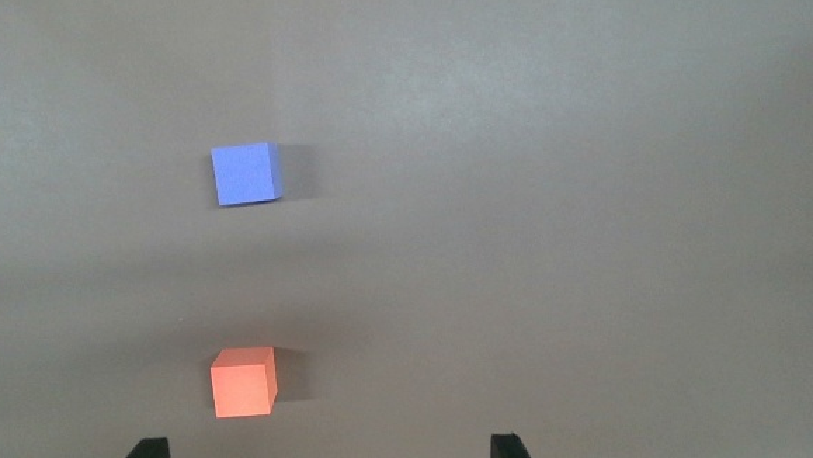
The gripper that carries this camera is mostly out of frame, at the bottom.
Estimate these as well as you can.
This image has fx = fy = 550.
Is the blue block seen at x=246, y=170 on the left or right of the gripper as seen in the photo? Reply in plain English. Measured against the claw, the blue block seen at x=246, y=170 lies left.
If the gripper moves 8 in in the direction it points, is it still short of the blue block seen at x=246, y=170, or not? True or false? True.
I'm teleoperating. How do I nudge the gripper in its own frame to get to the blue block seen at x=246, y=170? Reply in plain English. In the end effector's own frame, reaching the blue block seen at x=246, y=170 takes a move of 4.4 in left, 3.6 in up and 16.5 in forward.
